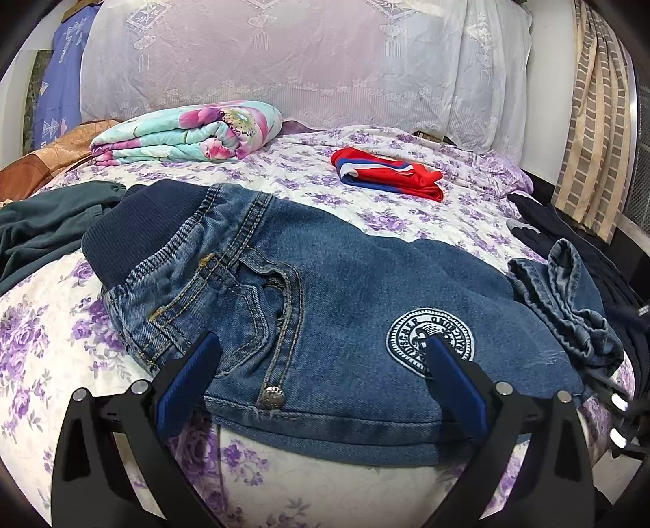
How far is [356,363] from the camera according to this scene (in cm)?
10.8

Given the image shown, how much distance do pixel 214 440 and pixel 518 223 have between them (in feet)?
2.034

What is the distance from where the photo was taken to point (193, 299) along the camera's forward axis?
0.360ft

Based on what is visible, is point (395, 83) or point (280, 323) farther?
point (395, 83)

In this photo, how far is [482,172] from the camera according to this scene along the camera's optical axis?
0.719 meters

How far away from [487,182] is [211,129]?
0.818 metres

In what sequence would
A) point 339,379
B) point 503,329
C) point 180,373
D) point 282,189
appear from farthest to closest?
point 282,189
point 503,329
point 339,379
point 180,373

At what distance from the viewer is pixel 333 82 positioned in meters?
0.662

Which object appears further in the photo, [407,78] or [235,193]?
[407,78]

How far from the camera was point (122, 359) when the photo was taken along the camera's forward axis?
0.085 meters

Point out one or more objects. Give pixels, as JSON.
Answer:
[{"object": "bed", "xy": [61, 345]}]

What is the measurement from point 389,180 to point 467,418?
448 millimetres

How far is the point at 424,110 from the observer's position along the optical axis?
68.2 cm

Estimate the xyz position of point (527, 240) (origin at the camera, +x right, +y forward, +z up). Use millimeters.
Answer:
(412, 375, 54)

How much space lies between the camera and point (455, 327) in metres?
0.126

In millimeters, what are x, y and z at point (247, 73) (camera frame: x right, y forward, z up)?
(-246, 611, 640)

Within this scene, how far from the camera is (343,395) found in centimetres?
9.4

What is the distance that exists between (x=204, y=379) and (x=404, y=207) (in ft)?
1.169
